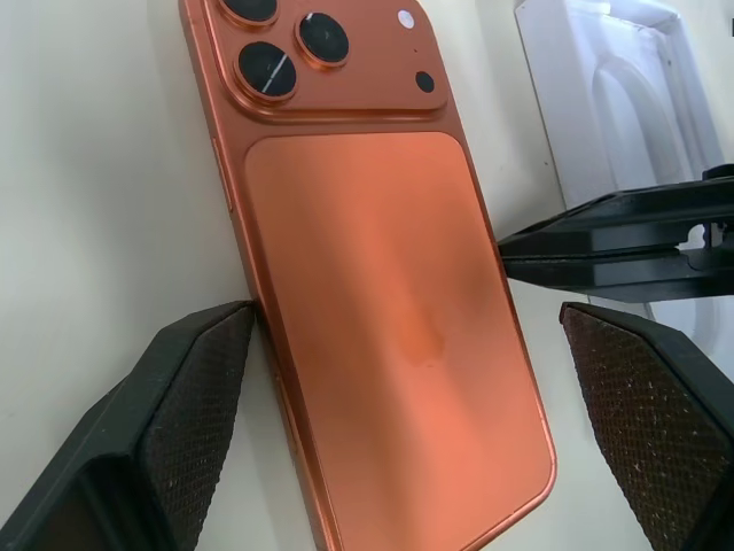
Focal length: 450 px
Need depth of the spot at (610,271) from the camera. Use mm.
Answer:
The spot at (610,271) sits about 125 millimeters away.
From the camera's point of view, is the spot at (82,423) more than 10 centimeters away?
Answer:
no
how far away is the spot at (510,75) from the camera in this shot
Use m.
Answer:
I'd estimate 0.177 meters.
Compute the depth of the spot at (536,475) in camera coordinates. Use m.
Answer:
The depth is 0.115 meters.
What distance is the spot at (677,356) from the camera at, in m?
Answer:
Approximately 0.068 meters.
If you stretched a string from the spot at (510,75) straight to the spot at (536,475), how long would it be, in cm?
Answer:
Roughly 14.5 centimeters.
